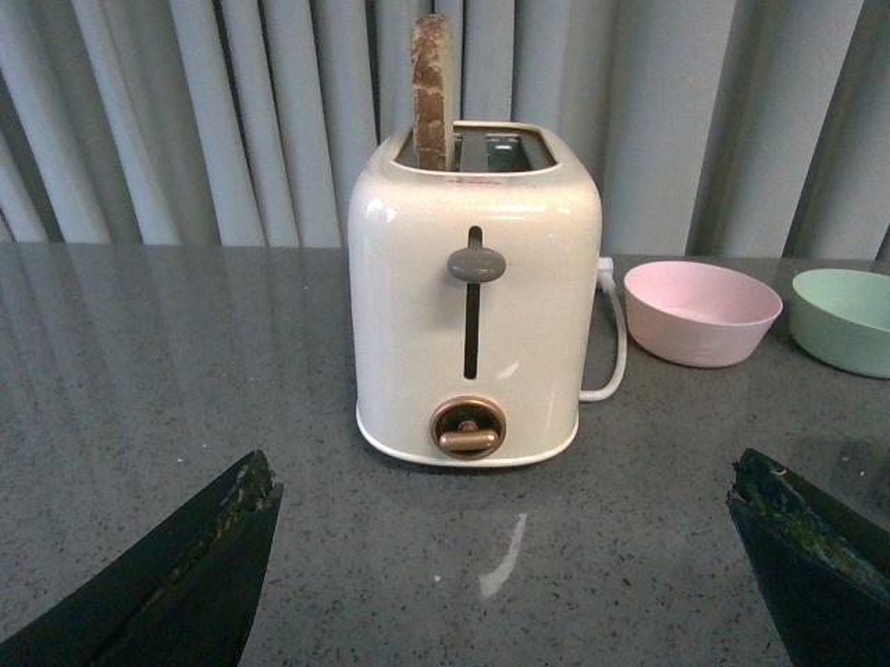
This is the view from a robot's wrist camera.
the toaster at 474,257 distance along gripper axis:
13.7 centimetres.
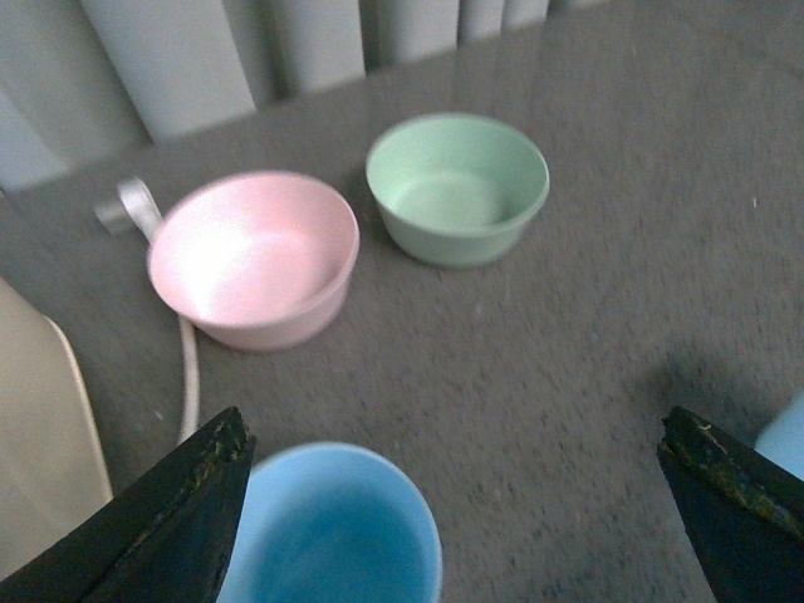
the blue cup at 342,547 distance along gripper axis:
6.1 centimetres.
